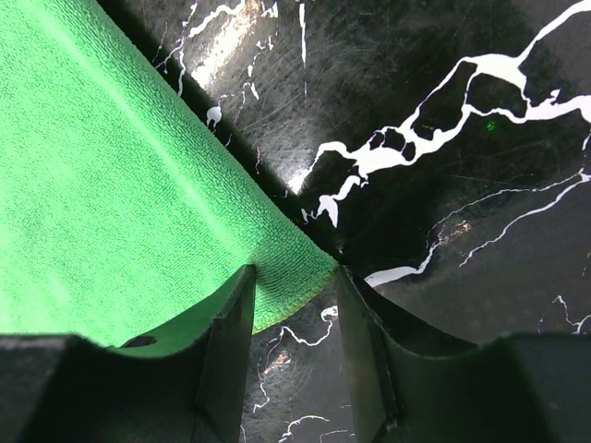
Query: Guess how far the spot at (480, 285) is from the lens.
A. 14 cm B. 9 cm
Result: A. 14 cm
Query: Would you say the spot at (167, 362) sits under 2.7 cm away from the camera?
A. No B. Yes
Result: A. No
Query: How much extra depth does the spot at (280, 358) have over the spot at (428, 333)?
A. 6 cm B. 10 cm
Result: B. 10 cm
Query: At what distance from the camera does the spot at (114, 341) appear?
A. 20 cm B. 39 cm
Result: A. 20 cm
